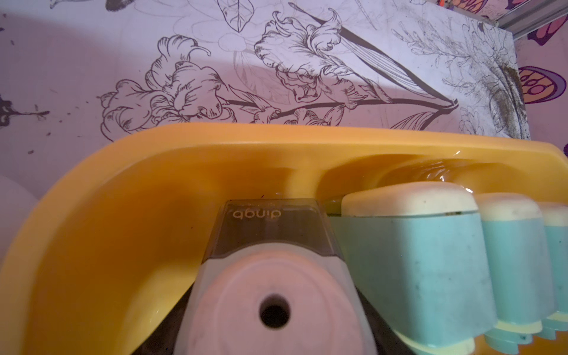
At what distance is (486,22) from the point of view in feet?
0.86

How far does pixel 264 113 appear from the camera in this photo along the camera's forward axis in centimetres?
14.5

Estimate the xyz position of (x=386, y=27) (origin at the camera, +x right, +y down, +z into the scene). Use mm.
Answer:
(111, -136, 197)

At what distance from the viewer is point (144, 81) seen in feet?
0.39

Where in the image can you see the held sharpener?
(274,277)

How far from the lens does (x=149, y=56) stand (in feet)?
0.40

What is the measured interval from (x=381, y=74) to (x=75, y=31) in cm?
22.7

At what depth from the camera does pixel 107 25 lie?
116 millimetres

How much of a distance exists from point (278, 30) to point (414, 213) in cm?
15.0

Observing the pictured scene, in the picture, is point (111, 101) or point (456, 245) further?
point (111, 101)

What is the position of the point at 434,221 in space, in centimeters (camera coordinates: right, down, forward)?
(6.5, 1.8, 8.0)

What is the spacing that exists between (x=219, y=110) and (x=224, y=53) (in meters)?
0.04

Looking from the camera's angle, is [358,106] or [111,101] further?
[358,106]

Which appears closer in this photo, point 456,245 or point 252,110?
point 456,245

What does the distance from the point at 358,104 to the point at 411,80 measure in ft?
0.26

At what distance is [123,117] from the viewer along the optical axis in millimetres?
115

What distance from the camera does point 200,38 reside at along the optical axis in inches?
5.27

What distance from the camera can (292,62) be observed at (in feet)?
0.51
